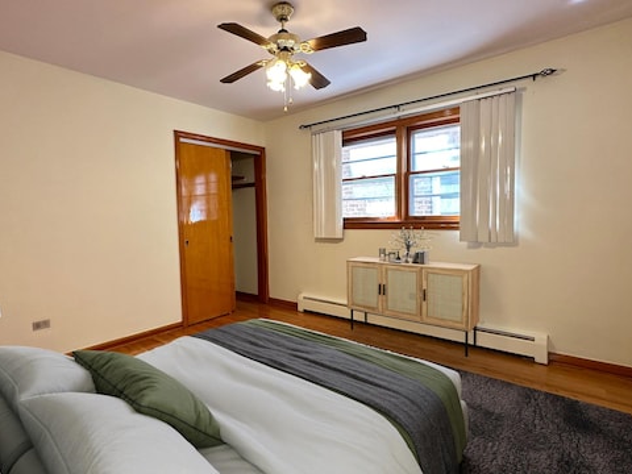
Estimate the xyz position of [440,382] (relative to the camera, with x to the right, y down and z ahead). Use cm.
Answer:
(54, 64, 157)

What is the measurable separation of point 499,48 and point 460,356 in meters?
2.67

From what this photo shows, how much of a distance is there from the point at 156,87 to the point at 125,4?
1429mm

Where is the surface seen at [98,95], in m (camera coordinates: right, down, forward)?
(-2.09, -1.36, 3.17)

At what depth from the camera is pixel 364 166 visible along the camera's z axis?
418cm

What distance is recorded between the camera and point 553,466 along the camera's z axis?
5.86 feet

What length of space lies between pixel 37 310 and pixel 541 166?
4.44 m

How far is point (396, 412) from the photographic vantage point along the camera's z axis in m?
1.29

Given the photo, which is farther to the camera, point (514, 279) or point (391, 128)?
point (391, 128)

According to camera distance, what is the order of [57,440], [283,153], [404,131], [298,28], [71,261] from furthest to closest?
[283,153] → [404,131] → [71,261] → [298,28] → [57,440]

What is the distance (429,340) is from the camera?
3560 mm

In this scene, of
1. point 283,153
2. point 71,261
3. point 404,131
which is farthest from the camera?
point 283,153

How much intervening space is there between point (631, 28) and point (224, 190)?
406 centimetres

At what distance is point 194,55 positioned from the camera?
2.82 meters

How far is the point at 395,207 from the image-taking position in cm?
388

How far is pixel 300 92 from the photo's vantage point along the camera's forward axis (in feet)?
12.5

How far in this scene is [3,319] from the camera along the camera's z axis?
2.62 metres

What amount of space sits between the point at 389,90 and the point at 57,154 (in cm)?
331

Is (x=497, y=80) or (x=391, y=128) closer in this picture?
(x=497, y=80)

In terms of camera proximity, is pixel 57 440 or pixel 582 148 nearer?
pixel 57 440

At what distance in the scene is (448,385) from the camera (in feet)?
5.19

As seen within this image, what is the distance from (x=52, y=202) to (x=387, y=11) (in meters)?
3.10

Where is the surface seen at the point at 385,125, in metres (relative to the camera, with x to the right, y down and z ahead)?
(0.75, -1.23, 3.88)
